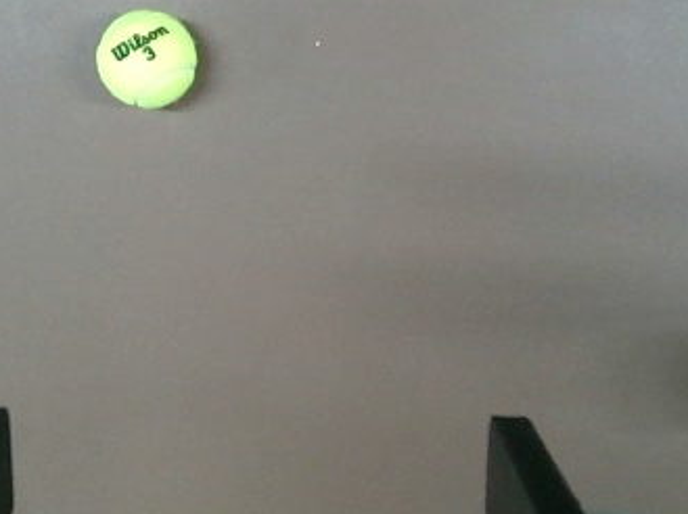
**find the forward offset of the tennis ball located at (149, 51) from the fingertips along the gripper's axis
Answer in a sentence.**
The tennis ball located at (149, 51) lies ahead of the gripper tips, along the gripper axis, by 39.0 centimetres.

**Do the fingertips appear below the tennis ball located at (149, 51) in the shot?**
Yes.

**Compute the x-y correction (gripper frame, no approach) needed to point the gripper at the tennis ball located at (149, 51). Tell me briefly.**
You'd move 9.2 centimetres to the left and 9.8 centimetres up.

